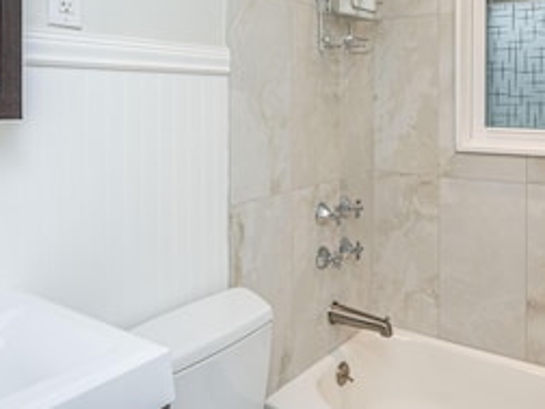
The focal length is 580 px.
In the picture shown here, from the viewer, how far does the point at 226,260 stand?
63.8 inches

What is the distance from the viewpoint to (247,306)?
147cm

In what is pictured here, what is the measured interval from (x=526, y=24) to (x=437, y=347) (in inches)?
46.9

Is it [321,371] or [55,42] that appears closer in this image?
[55,42]

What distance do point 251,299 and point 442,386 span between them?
40.9 inches

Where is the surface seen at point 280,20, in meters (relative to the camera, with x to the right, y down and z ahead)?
(0.02, -0.57, 1.73)

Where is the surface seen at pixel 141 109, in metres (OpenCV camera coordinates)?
(-0.30, -0.22, 1.33)

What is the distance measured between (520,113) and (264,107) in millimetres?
962

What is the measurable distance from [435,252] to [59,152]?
149 cm

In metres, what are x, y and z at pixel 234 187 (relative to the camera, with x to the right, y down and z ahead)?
(-0.11, -0.06, 1.63)

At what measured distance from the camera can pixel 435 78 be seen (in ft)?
6.91

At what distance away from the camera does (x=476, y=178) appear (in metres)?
2.09

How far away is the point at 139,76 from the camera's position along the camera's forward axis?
1308mm

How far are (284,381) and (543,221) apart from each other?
100 centimetres

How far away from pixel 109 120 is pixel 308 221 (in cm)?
87

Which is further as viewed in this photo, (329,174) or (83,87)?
(329,174)

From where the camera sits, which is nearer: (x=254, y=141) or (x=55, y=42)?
(x=55, y=42)

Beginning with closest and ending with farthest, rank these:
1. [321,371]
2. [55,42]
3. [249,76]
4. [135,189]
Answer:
[55,42], [135,189], [249,76], [321,371]

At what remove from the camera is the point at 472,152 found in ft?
6.81

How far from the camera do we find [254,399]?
4.80ft

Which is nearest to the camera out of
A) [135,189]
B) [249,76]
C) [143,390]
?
[143,390]

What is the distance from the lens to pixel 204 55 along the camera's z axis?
1.46m

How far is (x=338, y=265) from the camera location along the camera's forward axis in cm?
211
